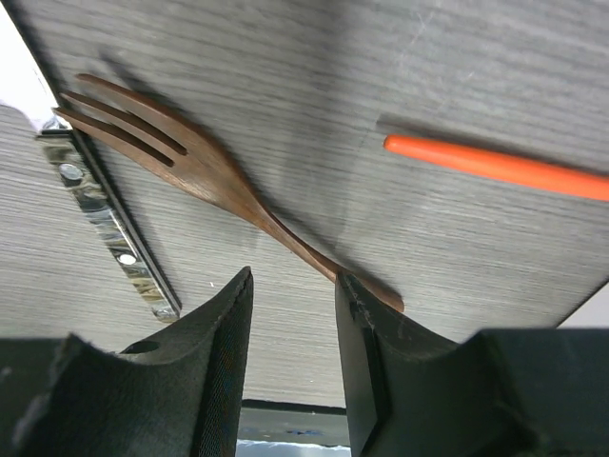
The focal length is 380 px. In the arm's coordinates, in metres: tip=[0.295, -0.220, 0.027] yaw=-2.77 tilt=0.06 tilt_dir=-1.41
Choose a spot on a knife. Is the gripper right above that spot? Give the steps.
Knife: at (26, 92)
Where the gripper would land: (296, 262)
Offset right in the picture: about -0.075 m
Offset up in the picture: about 0.073 m
Picture right, in the arm's axes = (cos(yaw), sin(yaw)) = (cos(-2.77), sin(-2.77)) = (-0.932, -0.363)
Picture up, in the arm's axes = (-sin(yaw), cos(yaw)) = (0.363, -0.932)
Move = offset right * picture right + offset up * picture up = -0.075 * (-0.932, -0.363) + 0.073 * (0.363, -0.932) = (0.096, -0.041) m
Target = tip + move = (0.295, -0.220) + (0.096, -0.041) = (0.391, -0.261) m
Distance to move = sqrt(0.096^2 + (-0.041)^2) = 0.104 m
Lined up (within 0.02 m)? 0.104 >= 0.02, so no
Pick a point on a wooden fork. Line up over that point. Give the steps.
Wooden fork: at (172, 147)
Where the gripper would land: (296, 262)
Offset right in the picture: about -0.038 m
Offset up in the picture: about 0.056 m
Picture right, in the arm's axes = (cos(yaw), sin(yaw)) = (cos(-2.77), sin(-2.77)) = (-0.932, -0.363)
Picture up, in the arm's axes = (-sin(yaw), cos(yaw)) = (0.363, -0.932)
Move = offset right * picture right + offset up * picture up = -0.038 * (-0.932, -0.363) + 0.056 * (0.363, -0.932) = (0.056, -0.038) m
Target = tip + move = (0.295, -0.220) + (0.056, -0.038) = (0.351, -0.258) m
Distance to move = sqrt(0.056^2 + (-0.038)^2) = 0.068 m
Lined up before moving (within 0.02 m)? 0.068 >= 0.02, so no
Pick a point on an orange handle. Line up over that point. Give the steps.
Orange handle: at (525, 171)
Where the gripper would land: (296, 262)
Offset right in the picture: about 0.073 m
Offset up in the picture: about 0.049 m
Picture right, in the arm's axes = (cos(yaw), sin(yaw)) = (cos(-2.77), sin(-2.77)) = (-0.932, -0.363)
Picture up, in the arm's axes = (-sin(yaw), cos(yaw)) = (0.363, -0.932)
Move = offset right * picture right + offset up * picture up = 0.073 * (-0.932, -0.363) + 0.049 * (0.363, -0.932) = (-0.050, -0.072) m
Target = tip + move = (0.295, -0.220) + (-0.050, -0.072) = (0.245, -0.292) m
Distance to move = sqrt((-0.050)^2 + (-0.072)^2) = 0.088 m
Lined up before moving (within 0.02 m)? 0.088 >= 0.02, so no
